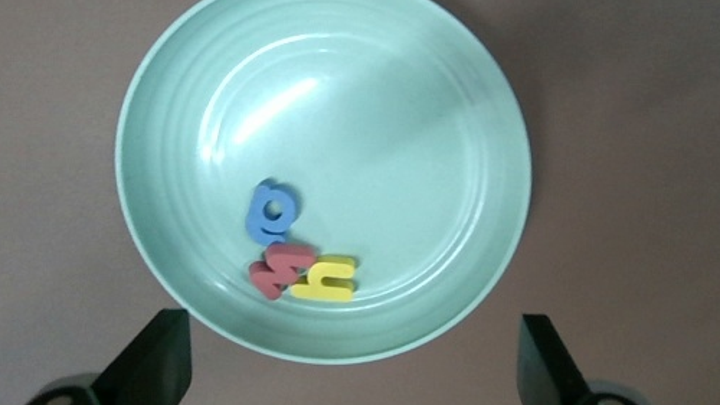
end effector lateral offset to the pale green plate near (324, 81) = 2.3 cm to the left.
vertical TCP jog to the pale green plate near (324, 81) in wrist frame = 7.6 cm up.
